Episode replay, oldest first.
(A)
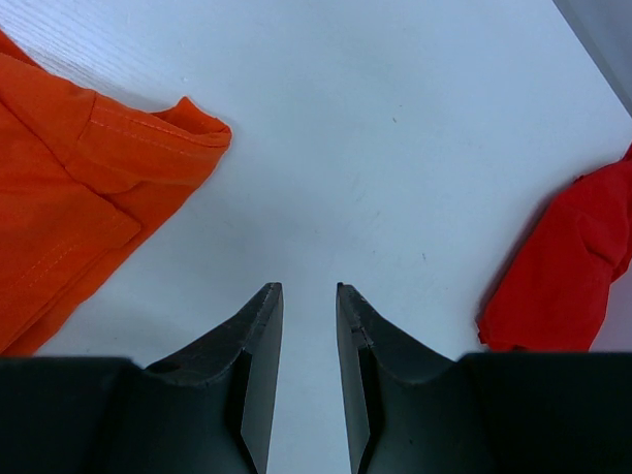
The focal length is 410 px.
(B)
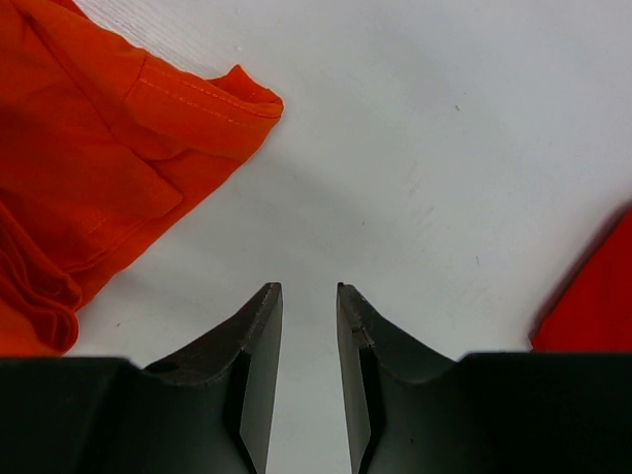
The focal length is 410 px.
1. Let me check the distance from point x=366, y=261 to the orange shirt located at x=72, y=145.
Estimated: 19.5 centimeters.
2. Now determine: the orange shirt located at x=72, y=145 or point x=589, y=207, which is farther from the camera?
Point x=589, y=207 is the more distant one.
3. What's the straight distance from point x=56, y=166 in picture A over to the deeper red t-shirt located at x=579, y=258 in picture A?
Approximately 41.4 centimeters.
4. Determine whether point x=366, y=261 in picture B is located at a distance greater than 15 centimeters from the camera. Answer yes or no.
yes
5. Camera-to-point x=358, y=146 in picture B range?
The depth is 26.8 centimeters.
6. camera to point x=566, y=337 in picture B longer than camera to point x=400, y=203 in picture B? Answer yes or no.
yes
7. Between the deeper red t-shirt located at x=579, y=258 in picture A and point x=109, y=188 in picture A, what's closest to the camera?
Point x=109, y=188 in picture A, by the look of it.
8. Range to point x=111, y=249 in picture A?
Roughly 23.9 centimeters.
